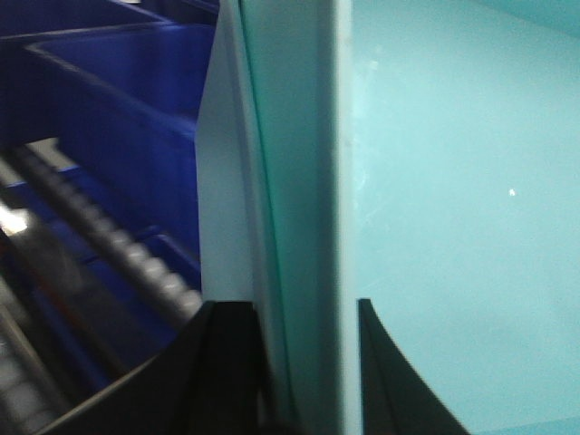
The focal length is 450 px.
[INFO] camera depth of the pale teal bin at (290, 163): 10 cm
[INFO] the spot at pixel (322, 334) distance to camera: 9 cm
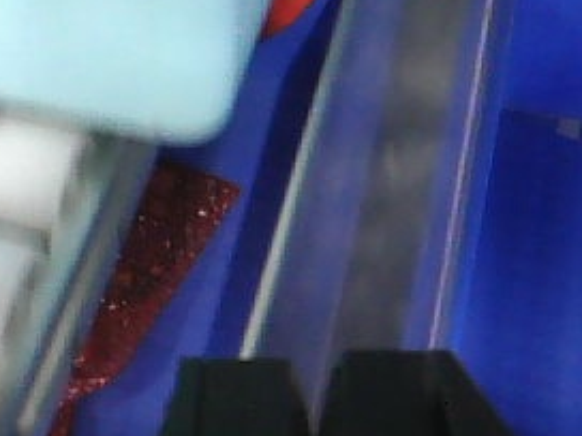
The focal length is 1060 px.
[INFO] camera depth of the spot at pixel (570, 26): 84 cm
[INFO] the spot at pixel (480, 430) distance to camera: 10 cm
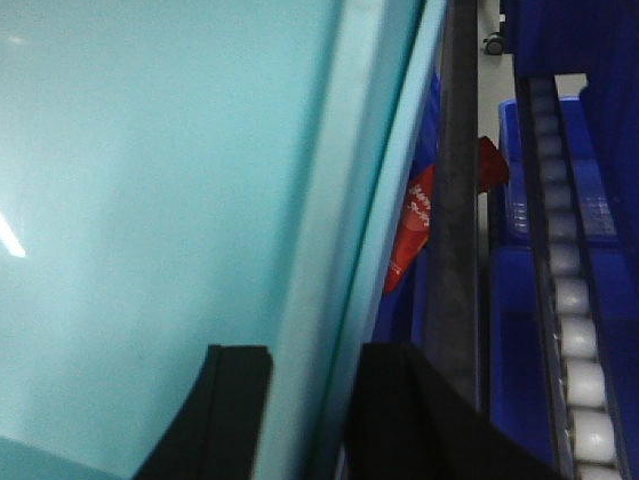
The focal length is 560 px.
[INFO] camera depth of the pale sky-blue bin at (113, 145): 19 cm
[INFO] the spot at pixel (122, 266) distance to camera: 19 cm
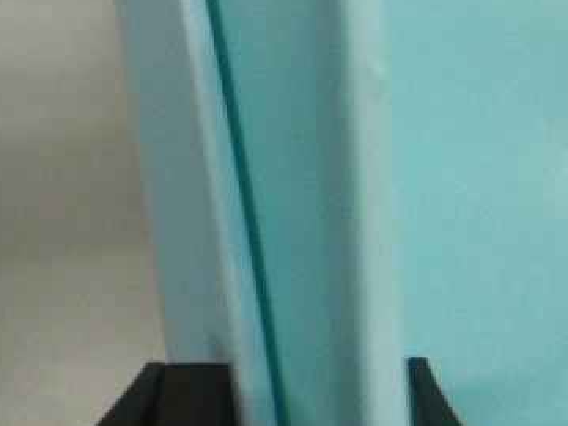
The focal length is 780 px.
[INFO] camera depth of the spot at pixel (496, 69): 18 cm
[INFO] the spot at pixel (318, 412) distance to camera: 8 cm
